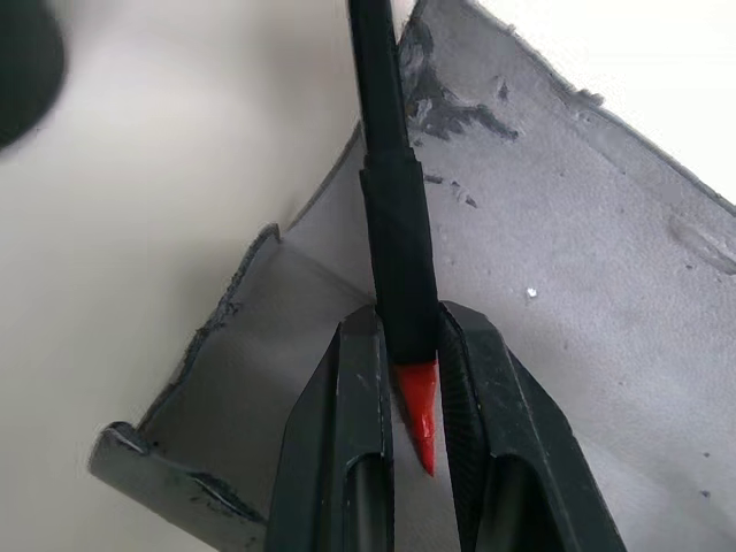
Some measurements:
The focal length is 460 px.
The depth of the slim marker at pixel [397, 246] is 9.3 cm.
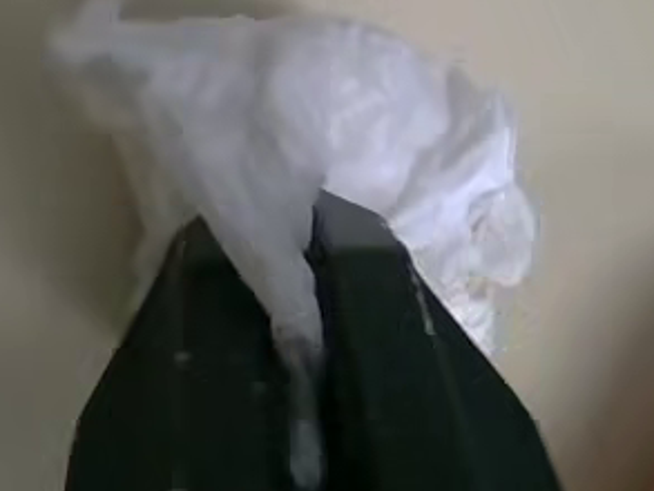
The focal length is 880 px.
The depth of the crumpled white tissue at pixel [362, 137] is 9.4 cm.
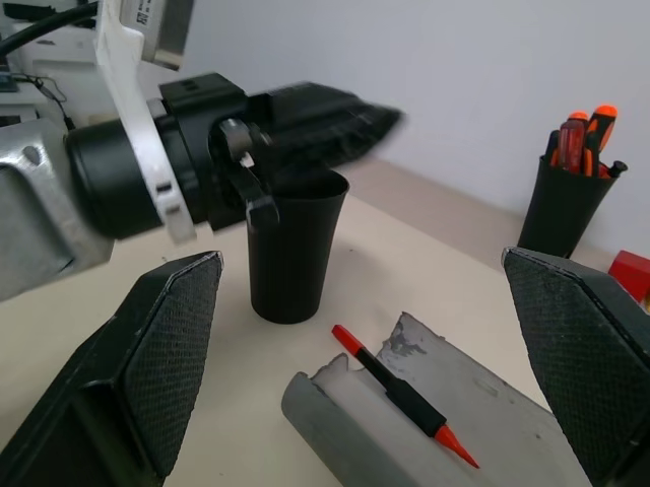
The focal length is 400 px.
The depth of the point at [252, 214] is 14.1 cm.
